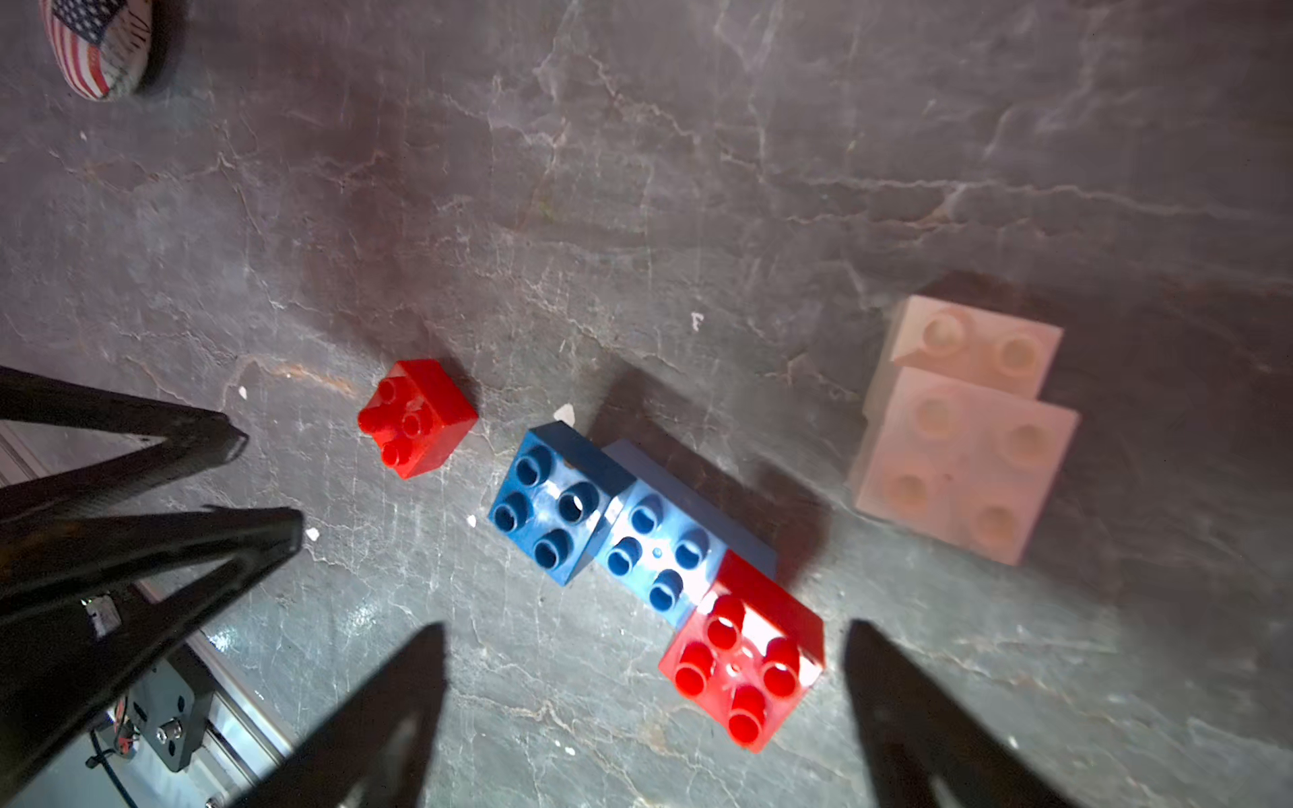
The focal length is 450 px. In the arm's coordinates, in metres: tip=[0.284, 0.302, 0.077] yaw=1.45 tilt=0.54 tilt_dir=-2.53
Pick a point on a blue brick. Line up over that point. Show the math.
Blue brick: pixel (667, 545)
Where the gripper would land: (695, 569)
Offset right in the picture ≈ -0.010 m
Offset up in the picture ≈ 0.004 m
Picture right, in the arm's axes = (cos(yaw), sin(yaw)) = (cos(1.45), sin(1.45)) = (0.121, 0.993)
Picture up, in the arm's axes = (-sin(yaw), cos(yaw)) = (-0.993, 0.121)
Move = offset right × picture right + offset up × picture up = -0.010 × (0.121, 0.993) + 0.004 × (-0.993, 0.121) = (-0.005, -0.009) m
New position = tip + move = (0.284, 0.302) + (-0.005, -0.009) = (0.279, 0.293) m
Distance to move = √((-0.005)² + (-0.009)²) = 0.010 m
Lined up to begin with (within 0.02 m)? 0.010 < 0.02, so yes
